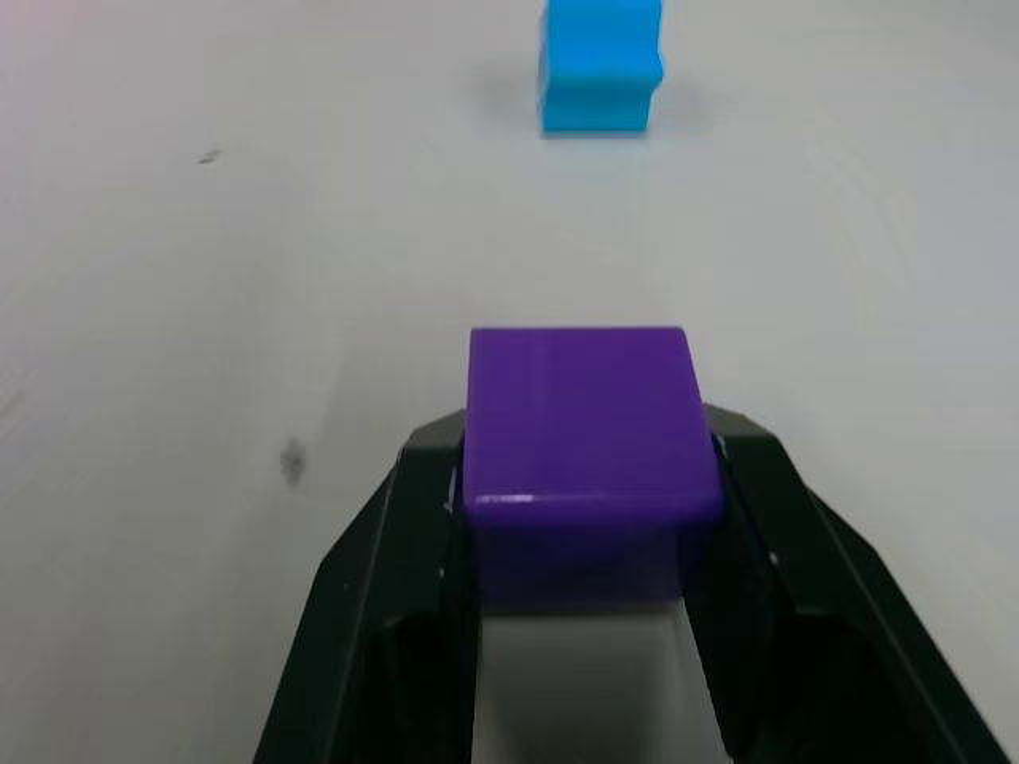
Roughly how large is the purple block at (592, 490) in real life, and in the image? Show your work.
Real size ≈ 3.4 cm
Edges: (591, 330), (594, 602)
Size in the image = √((594 - 591)² + (602 - 330)²) = 272 px
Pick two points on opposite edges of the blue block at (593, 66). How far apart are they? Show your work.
Real size ≈ 3.0 cm
Edges: (540, 66), (663, 66)
Size in the image = 663 - 540 = 123 px
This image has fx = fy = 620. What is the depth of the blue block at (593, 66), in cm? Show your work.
Distance from the camera = focal length · real size / size in the image = 620 · 3.0 / 123 = 15.1 cm
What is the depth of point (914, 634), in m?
0.058
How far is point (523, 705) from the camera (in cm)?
7.8
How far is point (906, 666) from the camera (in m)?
0.056
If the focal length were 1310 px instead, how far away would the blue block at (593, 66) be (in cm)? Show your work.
Distance from the camera = focal length · real size / size in the image = 1310 · 3.0 / 123 = 32.0 cm
